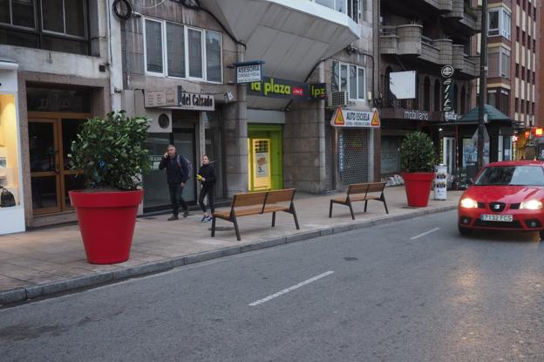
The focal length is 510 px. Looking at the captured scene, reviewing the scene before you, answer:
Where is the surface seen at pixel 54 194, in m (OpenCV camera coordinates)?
(-5.16, 0.31, 12.16)

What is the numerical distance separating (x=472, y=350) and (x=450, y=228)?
7815mm

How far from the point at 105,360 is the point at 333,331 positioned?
209cm

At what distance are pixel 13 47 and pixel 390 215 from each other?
977 centimetres

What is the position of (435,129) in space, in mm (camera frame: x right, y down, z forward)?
(9530, -2999, 29906)

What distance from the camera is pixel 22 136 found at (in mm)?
10961

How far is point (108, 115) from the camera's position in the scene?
788 centimetres

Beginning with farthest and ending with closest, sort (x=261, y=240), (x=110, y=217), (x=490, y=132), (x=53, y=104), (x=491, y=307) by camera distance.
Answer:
(x=490, y=132)
(x=53, y=104)
(x=261, y=240)
(x=110, y=217)
(x=491, y=307)

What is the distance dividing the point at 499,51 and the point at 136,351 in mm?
39884

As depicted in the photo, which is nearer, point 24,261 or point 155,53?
point 24,261

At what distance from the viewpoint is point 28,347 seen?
186 inches

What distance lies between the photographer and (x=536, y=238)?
10.0m

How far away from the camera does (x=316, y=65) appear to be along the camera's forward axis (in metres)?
20.1

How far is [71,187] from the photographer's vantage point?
12547 mm

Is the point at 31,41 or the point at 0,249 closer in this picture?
the point at 0,249

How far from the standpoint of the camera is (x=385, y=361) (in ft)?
13.7

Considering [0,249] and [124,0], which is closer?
[0,249]

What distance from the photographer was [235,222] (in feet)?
33.1

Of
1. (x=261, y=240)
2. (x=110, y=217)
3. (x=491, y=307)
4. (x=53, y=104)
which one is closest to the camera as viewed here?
(x=491, y=307)

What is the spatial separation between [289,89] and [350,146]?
5306 mm

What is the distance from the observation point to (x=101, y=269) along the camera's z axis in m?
7.51

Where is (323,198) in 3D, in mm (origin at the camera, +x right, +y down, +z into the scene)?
(1897, 648, 19078)

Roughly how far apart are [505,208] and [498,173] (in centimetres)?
165
